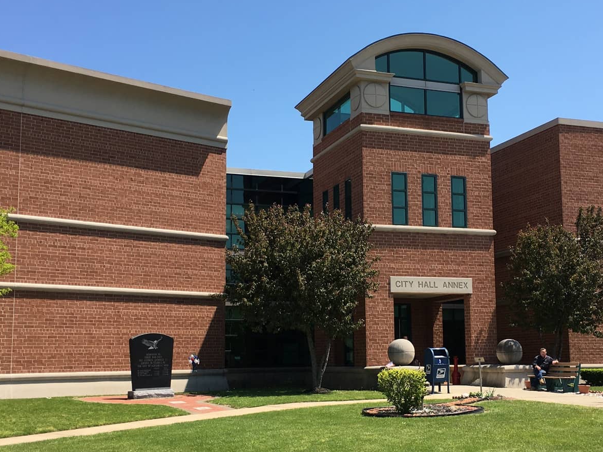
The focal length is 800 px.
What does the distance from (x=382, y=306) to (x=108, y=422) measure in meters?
11.9

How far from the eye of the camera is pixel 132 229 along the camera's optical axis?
27351 millimetres

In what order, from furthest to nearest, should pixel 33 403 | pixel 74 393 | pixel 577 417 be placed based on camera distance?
pixel 74 393 → pixel 33 403 → pixel 577 417

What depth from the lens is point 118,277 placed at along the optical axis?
26999 mm

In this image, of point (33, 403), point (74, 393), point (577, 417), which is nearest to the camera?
point (577, 417)

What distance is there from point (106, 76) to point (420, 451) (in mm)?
19038

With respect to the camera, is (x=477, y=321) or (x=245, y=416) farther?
(x=477, y=321)

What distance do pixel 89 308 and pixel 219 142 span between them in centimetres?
775

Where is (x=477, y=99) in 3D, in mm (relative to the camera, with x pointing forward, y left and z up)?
(29758, -6624, 4771)

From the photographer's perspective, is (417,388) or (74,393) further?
(74,393)

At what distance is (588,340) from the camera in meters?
29.1

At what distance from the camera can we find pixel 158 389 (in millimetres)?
23799

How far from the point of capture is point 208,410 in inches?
790

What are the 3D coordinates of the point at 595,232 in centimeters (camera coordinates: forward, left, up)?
(2812, -1053, -24)

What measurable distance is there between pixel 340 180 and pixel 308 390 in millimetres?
8446

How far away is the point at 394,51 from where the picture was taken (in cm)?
2895

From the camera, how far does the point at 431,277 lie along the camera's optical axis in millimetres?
28230

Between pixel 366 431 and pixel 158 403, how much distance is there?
9.18m

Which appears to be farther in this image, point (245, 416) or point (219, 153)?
point (219, 153)

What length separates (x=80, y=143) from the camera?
26909 mm

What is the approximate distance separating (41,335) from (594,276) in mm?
18323

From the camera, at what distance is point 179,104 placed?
28759 mm

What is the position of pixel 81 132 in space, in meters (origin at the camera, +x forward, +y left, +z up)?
(26.99, 7.31, 3.11)
